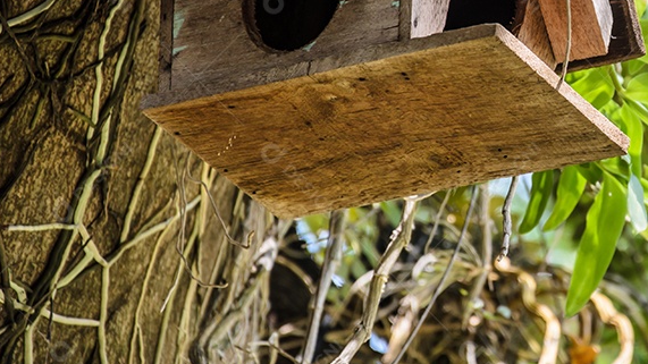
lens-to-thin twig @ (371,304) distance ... 41.7in.
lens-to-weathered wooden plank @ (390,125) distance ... 36.8in.
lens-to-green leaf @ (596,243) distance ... 44.7in.
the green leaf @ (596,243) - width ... 0.8in.
